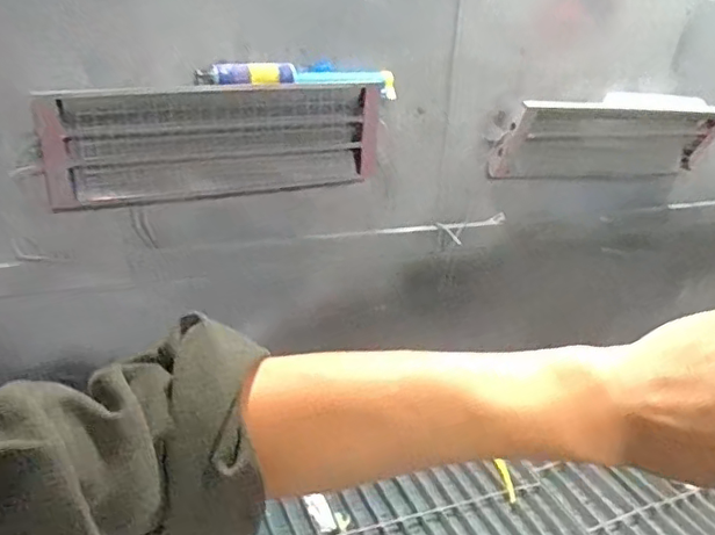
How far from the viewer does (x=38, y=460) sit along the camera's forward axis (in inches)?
10.46

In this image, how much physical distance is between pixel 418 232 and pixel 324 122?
39.9 centimetres

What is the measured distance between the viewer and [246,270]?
1.43 metres

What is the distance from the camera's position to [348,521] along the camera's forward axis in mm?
1345

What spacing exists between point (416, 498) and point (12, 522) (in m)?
1.25

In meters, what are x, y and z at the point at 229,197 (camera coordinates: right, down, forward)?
(-0.257, -0.139, 1.329)

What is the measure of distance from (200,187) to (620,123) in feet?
3.30

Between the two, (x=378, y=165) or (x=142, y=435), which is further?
(x=378, y=165)

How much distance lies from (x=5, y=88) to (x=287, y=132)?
484mm

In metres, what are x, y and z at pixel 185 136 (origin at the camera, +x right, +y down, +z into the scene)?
(-0.315, -0.240, 1.216)

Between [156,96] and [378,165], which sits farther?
[378,165]

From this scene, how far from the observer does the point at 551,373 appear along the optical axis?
313mm

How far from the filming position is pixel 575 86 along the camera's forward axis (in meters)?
1.74

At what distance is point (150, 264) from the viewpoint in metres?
1.34

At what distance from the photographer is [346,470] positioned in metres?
0.34

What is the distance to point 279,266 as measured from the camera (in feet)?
4.80

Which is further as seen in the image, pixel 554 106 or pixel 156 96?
pixel 554 106

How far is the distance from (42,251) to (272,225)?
0.45m

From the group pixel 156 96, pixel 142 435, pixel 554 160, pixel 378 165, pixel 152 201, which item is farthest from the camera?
pixel 554 160

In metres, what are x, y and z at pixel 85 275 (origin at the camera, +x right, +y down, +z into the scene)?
(-0.527, 0.016, 1.288)

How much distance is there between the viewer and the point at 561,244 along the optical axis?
1.75m

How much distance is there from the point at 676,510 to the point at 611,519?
6.12 inches

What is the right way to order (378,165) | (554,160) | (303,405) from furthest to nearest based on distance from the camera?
(554,160) → (378,165) → (303,405)
